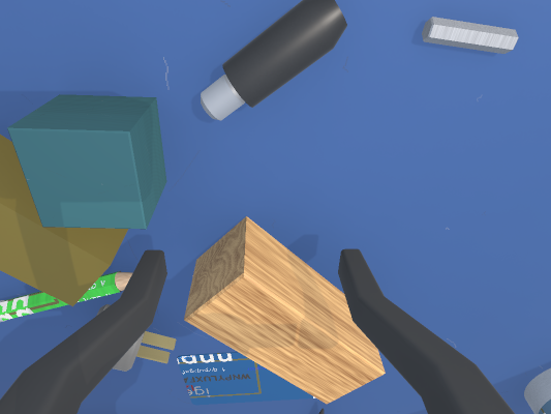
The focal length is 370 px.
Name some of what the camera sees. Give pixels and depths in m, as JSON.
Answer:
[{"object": "pencil", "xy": [47, 301], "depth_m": 0.180}, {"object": "plug", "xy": [276, 56], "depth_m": 0.117}, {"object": "card", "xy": [233, 380], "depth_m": 0.236}, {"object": "block", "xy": [92, 160], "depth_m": 0.113}]

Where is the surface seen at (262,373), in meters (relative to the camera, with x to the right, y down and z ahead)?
(-0.009, 0.105, 0.233)

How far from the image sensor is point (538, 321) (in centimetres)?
21.7

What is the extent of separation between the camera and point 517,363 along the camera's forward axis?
238mm

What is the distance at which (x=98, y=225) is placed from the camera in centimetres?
12.6

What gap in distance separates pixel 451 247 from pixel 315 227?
69mm

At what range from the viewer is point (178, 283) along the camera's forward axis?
0.625 feet

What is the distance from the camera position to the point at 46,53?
0.425 feet

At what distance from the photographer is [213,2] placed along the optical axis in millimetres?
124

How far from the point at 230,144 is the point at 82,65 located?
2.36 inches

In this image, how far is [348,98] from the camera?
0.469ft

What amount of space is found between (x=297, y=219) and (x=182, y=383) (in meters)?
0.15

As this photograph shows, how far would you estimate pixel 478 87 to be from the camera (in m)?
0.14

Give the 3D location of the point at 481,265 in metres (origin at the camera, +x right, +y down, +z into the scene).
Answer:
(0.104, 0.030, 0.192)

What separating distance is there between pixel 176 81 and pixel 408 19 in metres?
0.08

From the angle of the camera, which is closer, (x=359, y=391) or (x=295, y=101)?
(x=295, y=101)
